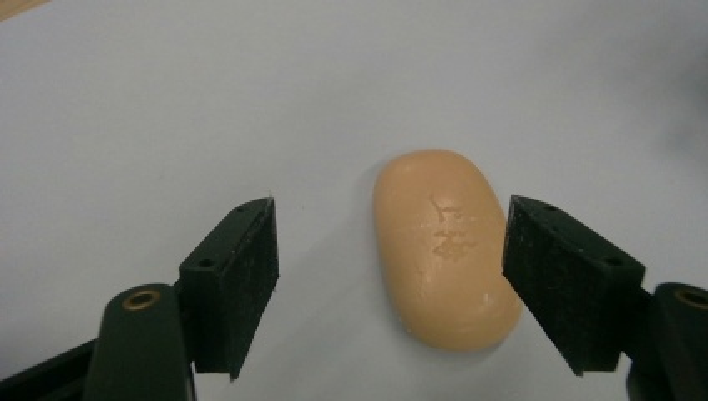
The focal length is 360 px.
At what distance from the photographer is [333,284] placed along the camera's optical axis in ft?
0.551

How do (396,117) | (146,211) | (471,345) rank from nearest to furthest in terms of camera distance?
(471,345) → (146,211) → (396,117)

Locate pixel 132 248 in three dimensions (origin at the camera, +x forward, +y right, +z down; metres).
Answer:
(0.179, -0.110, 0.023)

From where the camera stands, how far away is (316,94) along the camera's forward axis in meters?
0.221

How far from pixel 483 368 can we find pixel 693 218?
5.20 inches

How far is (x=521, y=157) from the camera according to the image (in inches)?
7.72

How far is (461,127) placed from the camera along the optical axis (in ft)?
0.678

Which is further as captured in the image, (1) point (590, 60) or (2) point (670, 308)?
(1) point (590, 60)

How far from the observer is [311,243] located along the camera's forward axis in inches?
6.99

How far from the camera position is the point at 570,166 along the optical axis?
193 millimetres

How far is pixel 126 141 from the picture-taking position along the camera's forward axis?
21.0 cm

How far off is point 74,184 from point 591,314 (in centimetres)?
23.9

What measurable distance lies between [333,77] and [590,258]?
0.624 ft

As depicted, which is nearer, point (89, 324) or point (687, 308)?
point (687, 308)

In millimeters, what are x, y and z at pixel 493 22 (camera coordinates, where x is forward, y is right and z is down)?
(247, 95, -122)

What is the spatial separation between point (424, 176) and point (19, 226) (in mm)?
208

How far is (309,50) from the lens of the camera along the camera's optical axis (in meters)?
0.239

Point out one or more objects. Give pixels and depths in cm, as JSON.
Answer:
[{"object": "soap", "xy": [443, 246], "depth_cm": 14.9}]
